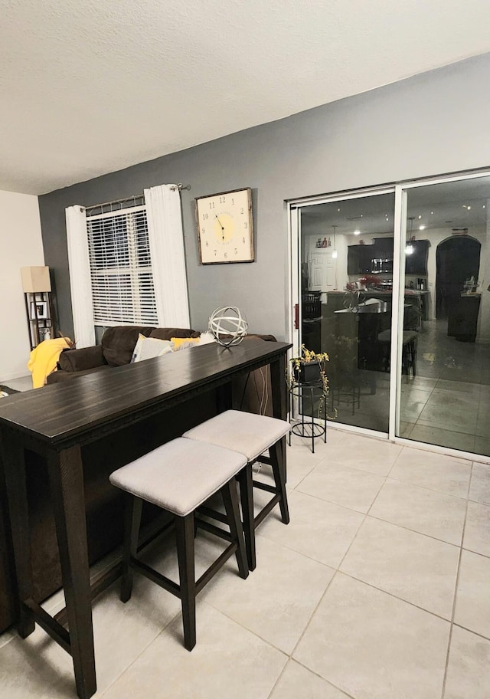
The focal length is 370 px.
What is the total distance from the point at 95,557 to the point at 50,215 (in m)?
5.02

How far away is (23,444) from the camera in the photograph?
3.81 ft

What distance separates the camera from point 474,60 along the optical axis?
2311 mm

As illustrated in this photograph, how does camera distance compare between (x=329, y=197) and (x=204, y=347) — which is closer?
(x=204, y=347)

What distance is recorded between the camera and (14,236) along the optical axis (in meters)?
5.23

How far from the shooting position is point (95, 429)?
1.18 metres

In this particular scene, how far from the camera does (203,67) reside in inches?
91.5

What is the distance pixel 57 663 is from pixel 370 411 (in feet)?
8.98

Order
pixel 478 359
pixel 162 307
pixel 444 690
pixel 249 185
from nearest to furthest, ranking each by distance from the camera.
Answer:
pixel 444 690 → pixel 478 359 → pixel 249 185 → pixel 162 307

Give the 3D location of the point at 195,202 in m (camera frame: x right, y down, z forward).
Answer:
(-0.49, -1.46, 3.74)

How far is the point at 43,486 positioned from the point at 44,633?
590mm

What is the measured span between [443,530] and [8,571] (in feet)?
6.76

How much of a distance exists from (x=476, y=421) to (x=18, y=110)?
4182 millimetres

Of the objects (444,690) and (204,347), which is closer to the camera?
(444,690)

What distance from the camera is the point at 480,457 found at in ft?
8.93

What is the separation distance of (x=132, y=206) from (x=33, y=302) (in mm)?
2210

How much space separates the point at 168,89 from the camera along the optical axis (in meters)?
2.58

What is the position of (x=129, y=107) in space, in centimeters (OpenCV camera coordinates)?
(-87, -182, 282)

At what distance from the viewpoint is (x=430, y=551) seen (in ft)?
6.17

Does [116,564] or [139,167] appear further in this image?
[139,167]

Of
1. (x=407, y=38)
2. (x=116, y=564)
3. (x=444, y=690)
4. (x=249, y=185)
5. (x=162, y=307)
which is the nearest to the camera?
(x=444, y=690)

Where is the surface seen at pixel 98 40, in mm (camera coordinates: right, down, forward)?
(-802, -1690, 2051)

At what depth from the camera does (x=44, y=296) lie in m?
5.47
